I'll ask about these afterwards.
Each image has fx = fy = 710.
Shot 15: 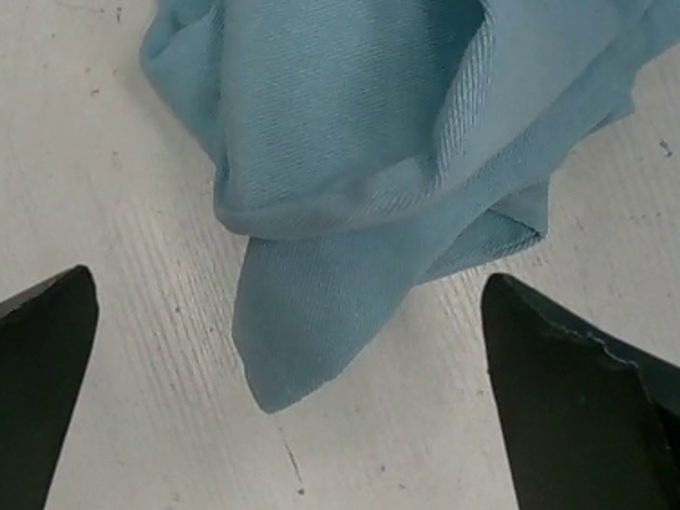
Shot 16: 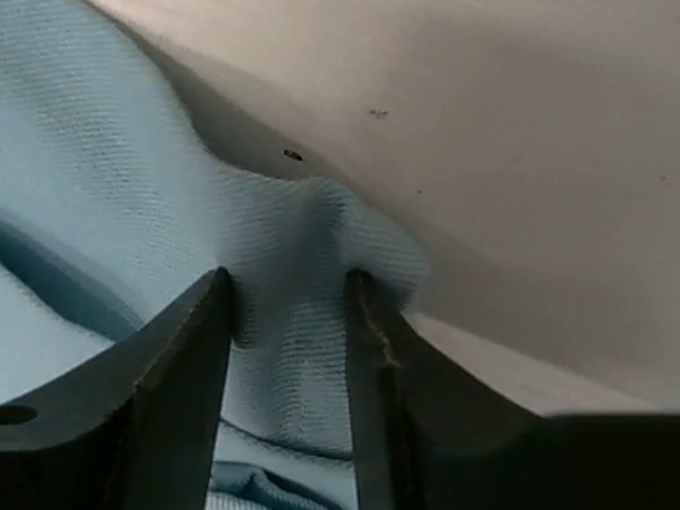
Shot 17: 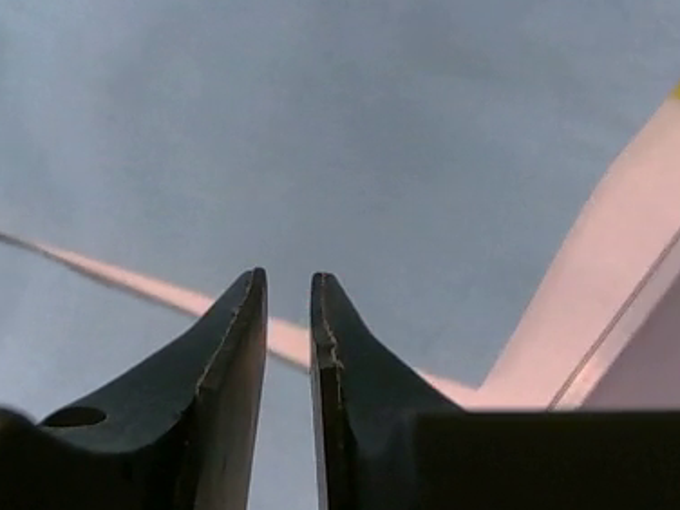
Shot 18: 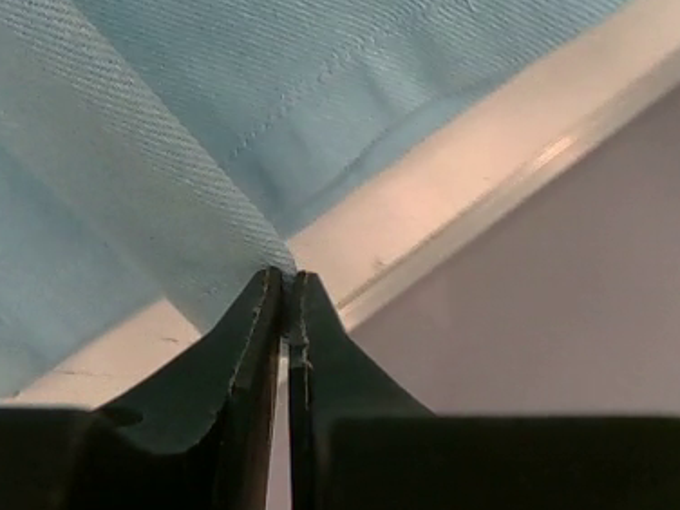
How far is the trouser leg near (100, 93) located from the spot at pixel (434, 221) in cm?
approximately 9.9 centimeters

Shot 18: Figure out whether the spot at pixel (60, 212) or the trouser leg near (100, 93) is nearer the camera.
the trouser leg near (100, 93)

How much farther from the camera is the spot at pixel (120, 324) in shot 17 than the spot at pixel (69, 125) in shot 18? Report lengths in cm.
11.4 centimeters

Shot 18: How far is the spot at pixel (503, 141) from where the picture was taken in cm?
approximately 19.0 centimeters

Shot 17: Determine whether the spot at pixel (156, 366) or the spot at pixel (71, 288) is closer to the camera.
the spot at pixel (156, 366)

